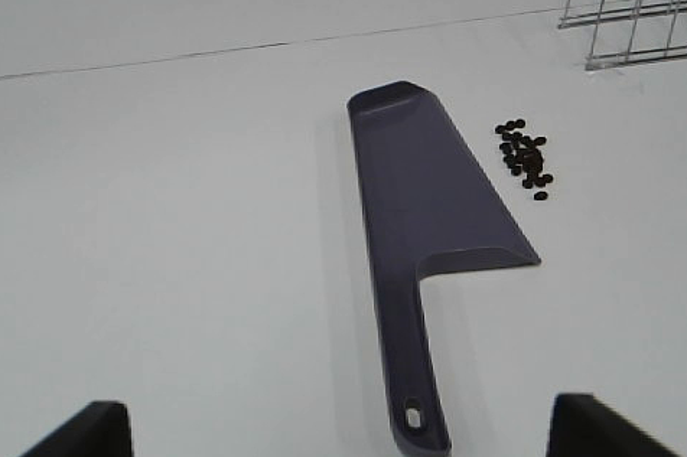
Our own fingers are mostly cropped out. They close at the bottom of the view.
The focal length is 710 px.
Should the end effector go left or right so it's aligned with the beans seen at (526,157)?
Right!

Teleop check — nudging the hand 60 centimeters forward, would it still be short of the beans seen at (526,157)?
no

